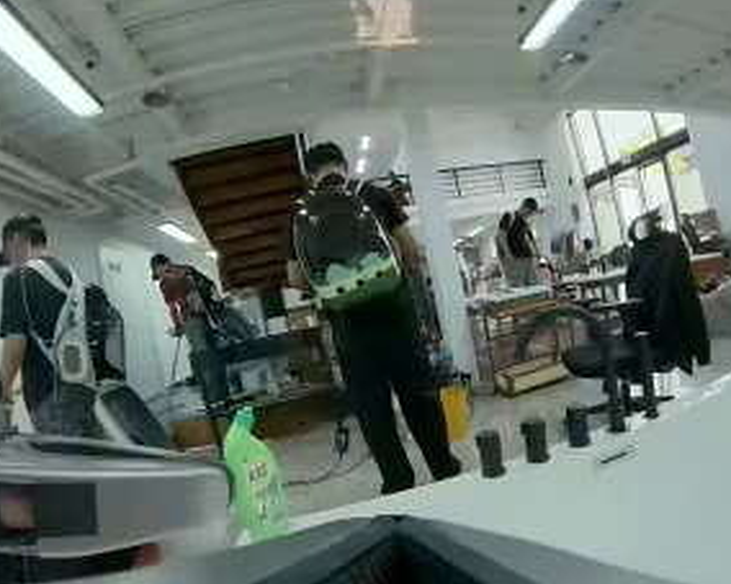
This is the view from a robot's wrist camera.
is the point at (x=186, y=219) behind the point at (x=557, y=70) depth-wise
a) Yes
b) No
a
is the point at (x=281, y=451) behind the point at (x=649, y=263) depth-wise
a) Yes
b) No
a
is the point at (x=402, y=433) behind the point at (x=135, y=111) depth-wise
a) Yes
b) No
b
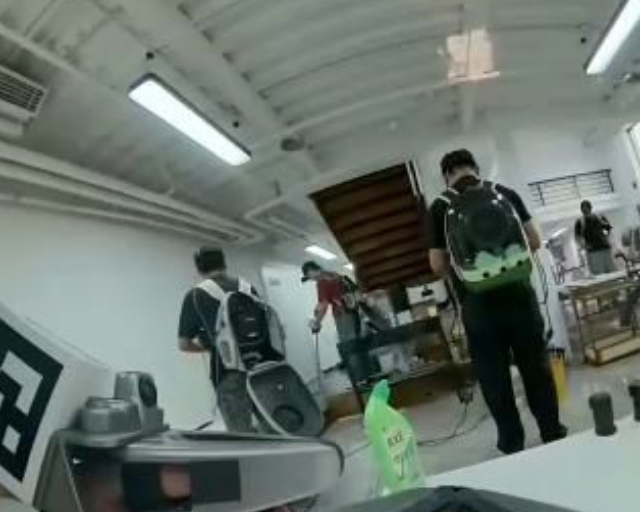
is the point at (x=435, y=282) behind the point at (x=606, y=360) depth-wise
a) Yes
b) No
a
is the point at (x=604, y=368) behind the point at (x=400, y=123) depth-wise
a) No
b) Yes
a
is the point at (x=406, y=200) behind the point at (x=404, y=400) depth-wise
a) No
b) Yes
b
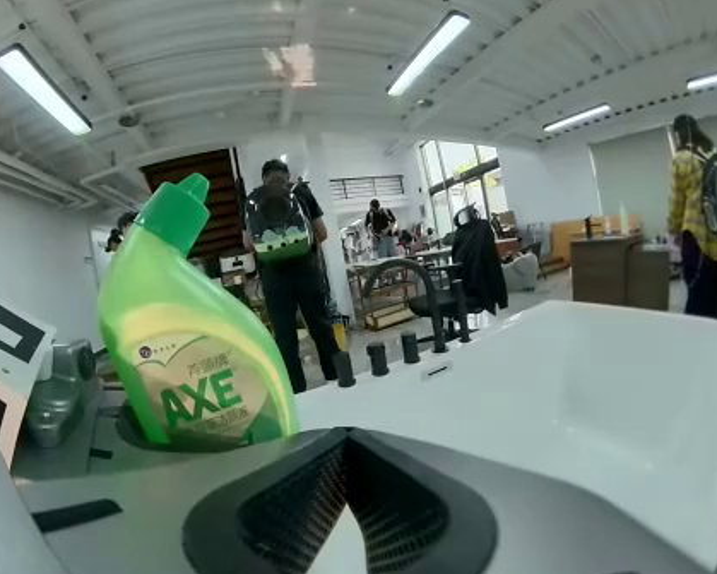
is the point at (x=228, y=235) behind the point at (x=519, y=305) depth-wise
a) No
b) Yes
b
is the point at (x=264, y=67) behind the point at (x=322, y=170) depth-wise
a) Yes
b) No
b
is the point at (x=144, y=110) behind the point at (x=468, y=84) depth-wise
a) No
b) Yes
a
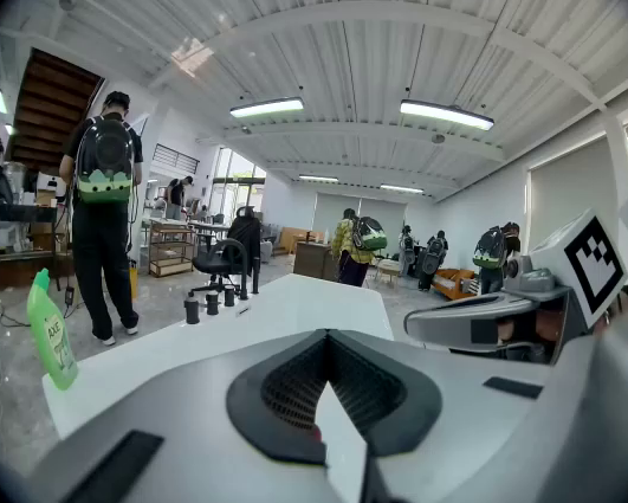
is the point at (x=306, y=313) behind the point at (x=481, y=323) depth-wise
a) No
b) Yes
b
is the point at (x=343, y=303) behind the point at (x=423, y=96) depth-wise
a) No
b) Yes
a
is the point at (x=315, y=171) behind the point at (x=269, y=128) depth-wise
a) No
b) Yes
b
